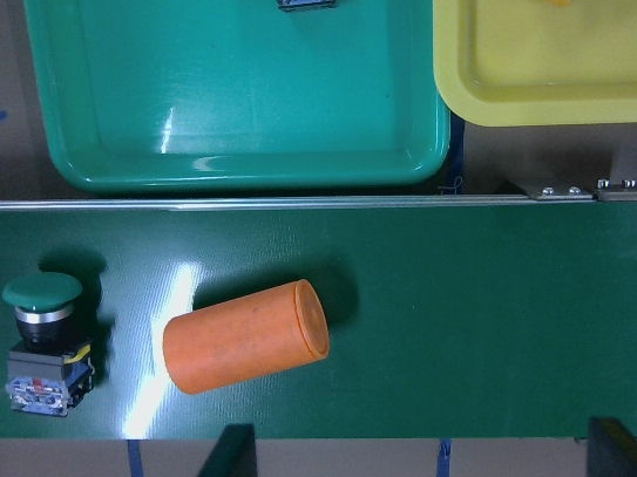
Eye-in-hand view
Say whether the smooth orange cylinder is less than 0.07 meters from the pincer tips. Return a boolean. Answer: false
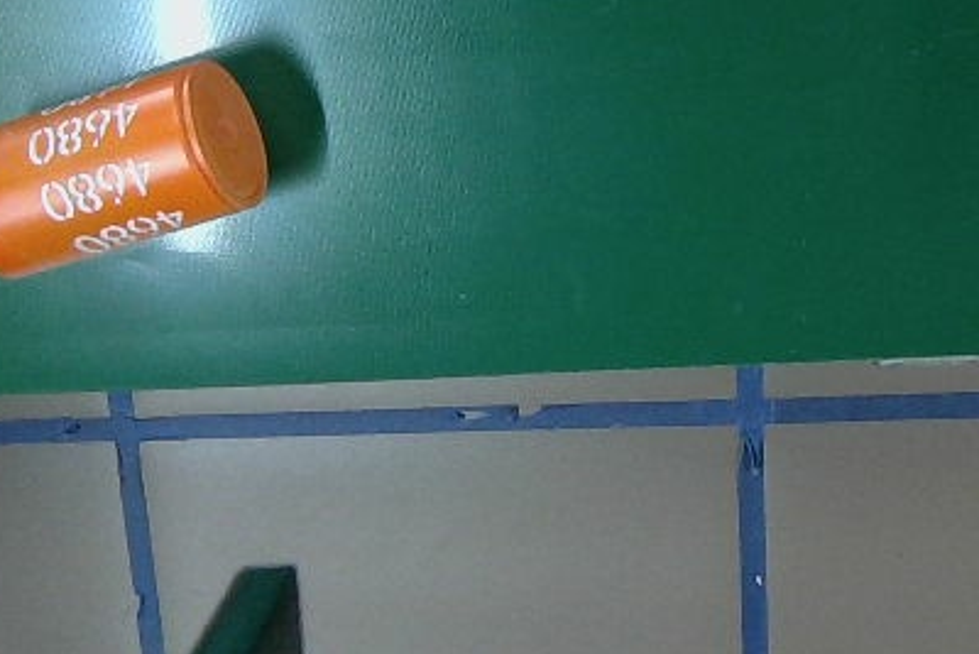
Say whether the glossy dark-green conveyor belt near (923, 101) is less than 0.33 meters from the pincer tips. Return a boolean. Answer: true
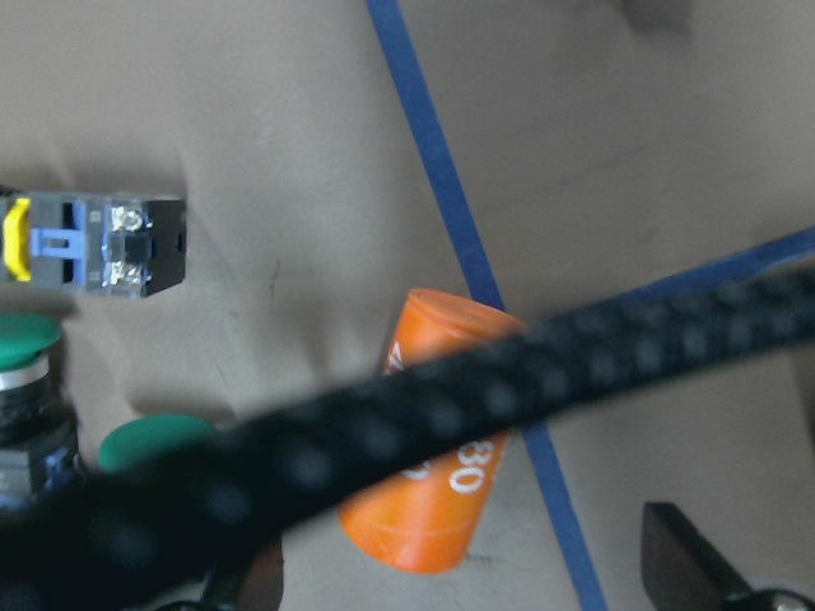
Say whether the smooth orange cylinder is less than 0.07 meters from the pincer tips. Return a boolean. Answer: true
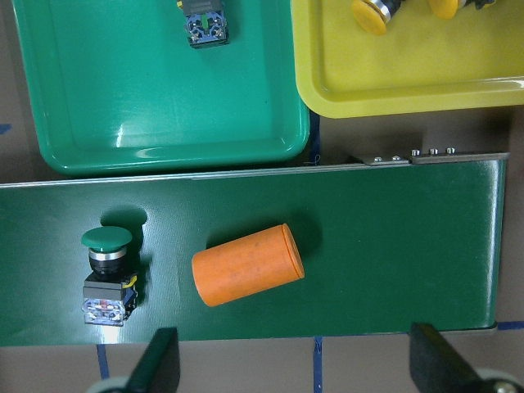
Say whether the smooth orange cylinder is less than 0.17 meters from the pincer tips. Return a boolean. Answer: true
